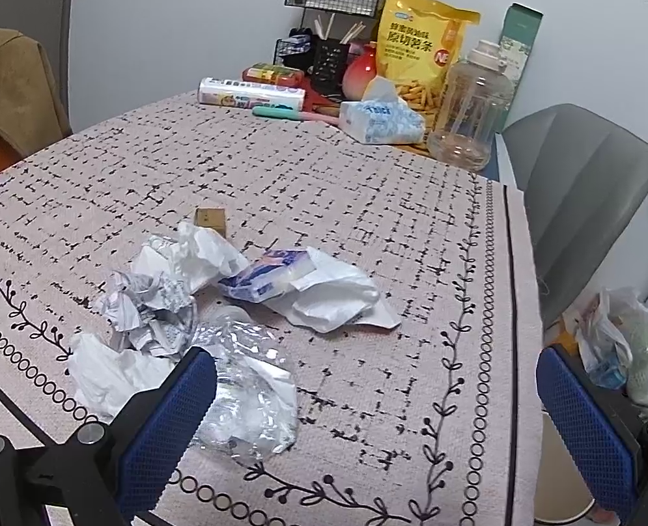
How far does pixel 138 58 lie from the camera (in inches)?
51.69

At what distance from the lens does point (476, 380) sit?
0.29 meters

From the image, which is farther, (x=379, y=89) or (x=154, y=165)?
(x=379, y=89)

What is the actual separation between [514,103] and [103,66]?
1615mm

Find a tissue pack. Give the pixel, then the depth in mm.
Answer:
[388,124], 646 mm

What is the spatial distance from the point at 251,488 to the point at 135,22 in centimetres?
163.3

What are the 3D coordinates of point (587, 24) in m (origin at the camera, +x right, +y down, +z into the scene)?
(0.683, -0.634, 0.751)

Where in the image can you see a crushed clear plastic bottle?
(245, 394)

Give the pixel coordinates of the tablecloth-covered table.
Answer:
(375, 224)

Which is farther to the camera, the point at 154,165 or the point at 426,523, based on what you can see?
the point at 154,165

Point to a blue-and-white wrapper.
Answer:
(271, 276)

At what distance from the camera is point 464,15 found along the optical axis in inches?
25.37

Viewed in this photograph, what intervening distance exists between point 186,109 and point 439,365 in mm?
618

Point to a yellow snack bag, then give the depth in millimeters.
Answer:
[421, 45], 722 millimeters

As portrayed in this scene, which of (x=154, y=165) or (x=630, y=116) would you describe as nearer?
(x=154, y=165)

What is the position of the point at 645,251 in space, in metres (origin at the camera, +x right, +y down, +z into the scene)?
(1.041, -0.020, 0.997)

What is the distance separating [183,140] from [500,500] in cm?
57.3

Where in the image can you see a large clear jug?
(469,114)

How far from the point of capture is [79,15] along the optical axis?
1300 mm

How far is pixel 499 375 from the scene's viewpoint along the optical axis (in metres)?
0.30

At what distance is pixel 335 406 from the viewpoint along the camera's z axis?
259 mm

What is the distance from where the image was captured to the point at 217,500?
19.3 centimetres

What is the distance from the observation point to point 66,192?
1.303 feet
